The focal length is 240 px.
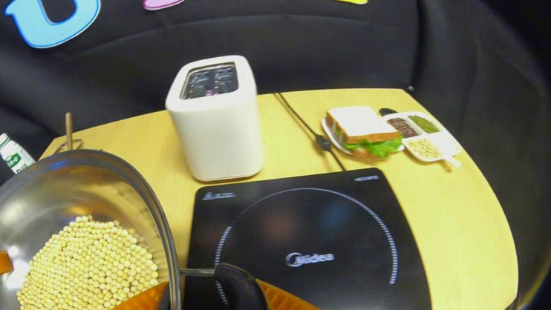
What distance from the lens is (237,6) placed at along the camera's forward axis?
1.907 feet

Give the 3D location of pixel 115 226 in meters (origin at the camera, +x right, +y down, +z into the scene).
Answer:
(-0.145, 0.074, 0.178)

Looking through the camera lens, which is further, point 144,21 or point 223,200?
point 144,21

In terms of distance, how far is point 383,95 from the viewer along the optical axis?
64.3 centimetres

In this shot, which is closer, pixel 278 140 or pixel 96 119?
pixel 278 140

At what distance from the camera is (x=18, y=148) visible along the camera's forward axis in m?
0.306

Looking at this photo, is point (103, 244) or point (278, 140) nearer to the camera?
point (103, 244)

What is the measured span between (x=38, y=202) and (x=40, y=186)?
0.87 inches

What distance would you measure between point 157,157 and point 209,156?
182 mm

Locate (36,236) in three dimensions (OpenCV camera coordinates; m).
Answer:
(-0.250, 0.094, 0.146)

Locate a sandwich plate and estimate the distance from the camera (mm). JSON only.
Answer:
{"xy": [361, 130], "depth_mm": 422}

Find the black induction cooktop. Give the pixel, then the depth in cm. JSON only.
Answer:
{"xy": [327, 234], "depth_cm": 26.1}

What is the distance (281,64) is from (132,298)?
78.4 cm

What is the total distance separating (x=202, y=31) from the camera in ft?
2.007

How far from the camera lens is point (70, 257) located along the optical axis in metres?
0.148

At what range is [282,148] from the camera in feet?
1.538

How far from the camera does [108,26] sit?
0.493 metres

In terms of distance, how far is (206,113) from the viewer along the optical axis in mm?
304

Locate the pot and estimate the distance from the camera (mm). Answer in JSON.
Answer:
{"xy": [30, 219], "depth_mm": 145}

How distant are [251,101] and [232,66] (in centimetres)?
15.1

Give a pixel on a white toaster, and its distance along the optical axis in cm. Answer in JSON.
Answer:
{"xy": [216, 119], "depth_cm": 31.3}

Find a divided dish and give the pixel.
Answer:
(420, 134)
